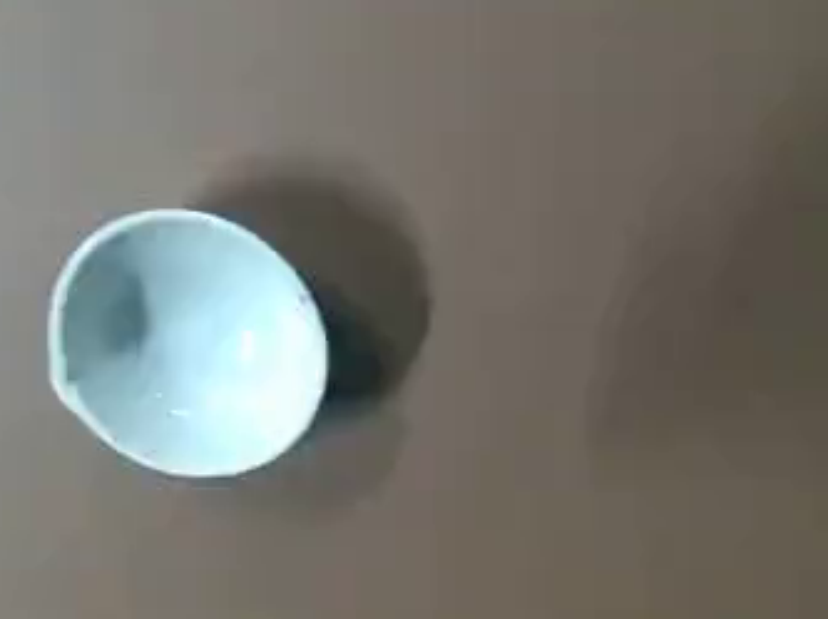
The cup seen at (190, 346) — depth?
241 millimeters
Does the cup seen at (190, 346) fit in 31 millimeters of space side to side?
no
